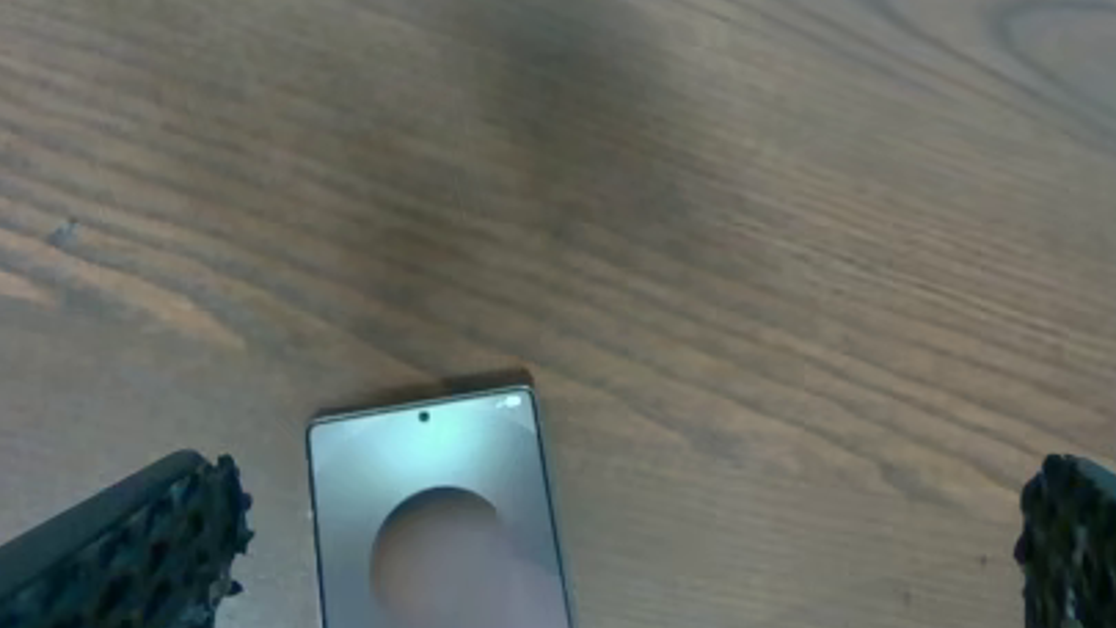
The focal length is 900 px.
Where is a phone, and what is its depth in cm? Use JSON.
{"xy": [447, 607], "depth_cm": 28.2}
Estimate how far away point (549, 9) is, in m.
0.385
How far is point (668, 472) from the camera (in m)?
0.327
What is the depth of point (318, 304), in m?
0.312
